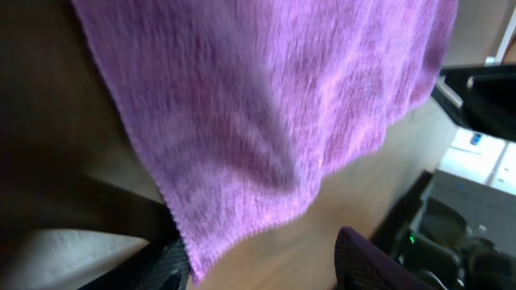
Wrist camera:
[request] To line the hand up with the purple cloth located at 262,87, how far left or right, and how far up or down?
[reply] right 0.2 cm; up 5.1 cm
[request] Please estimate how far the purple cloth located at 262,87 lies ahead of the gripper tips along its pointing axis.
[reply] approximately 1.7 cm
